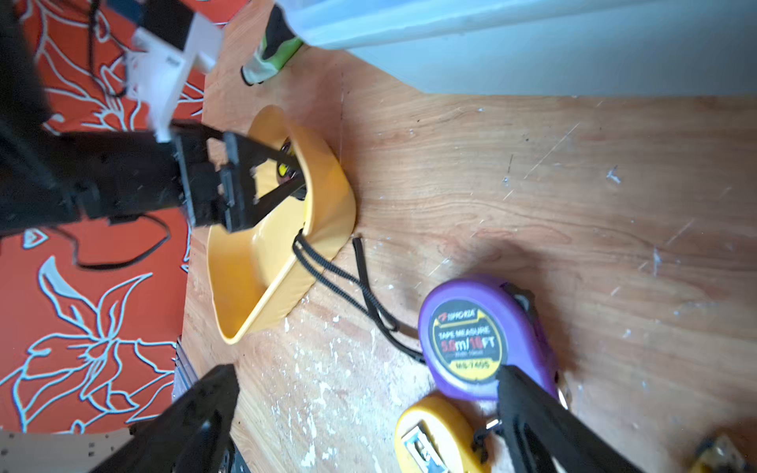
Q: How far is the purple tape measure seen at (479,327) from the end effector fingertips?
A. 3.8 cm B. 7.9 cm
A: B
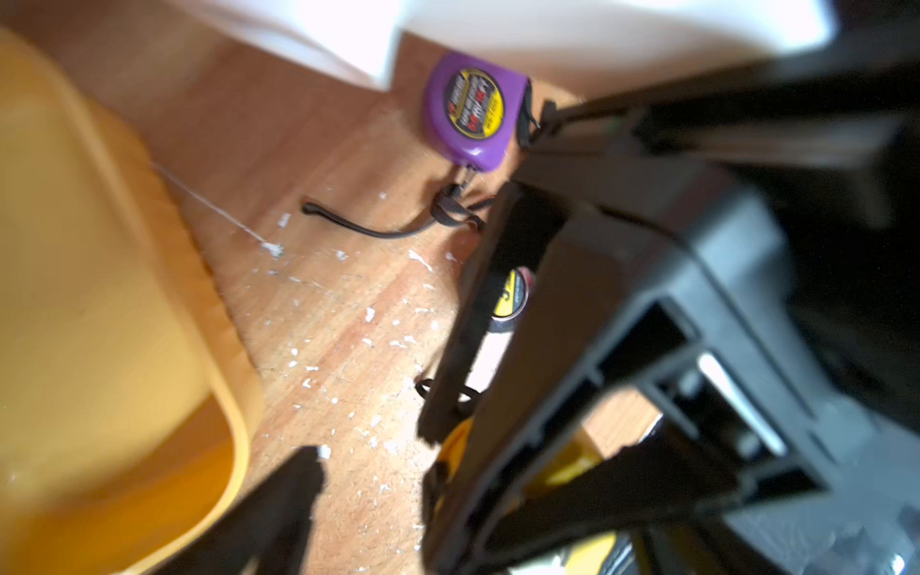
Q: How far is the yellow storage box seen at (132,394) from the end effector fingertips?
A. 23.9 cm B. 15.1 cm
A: A
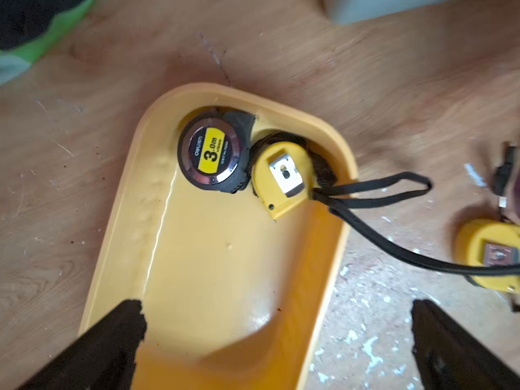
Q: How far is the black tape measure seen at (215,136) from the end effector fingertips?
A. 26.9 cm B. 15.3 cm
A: B
